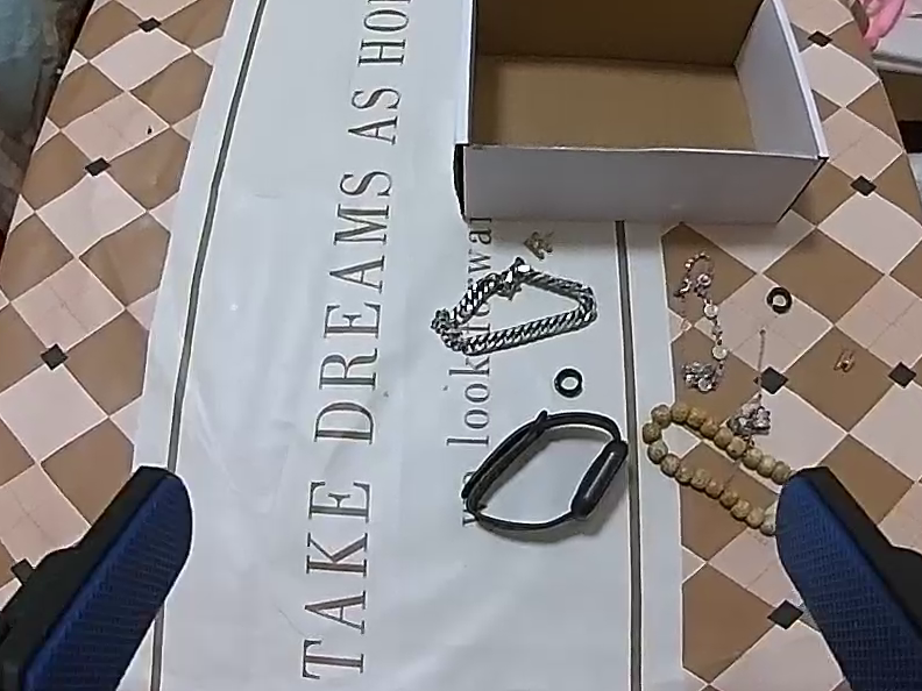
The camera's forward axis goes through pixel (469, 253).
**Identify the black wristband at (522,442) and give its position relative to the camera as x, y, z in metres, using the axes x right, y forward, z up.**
[0.021, 0.324, -0.083]

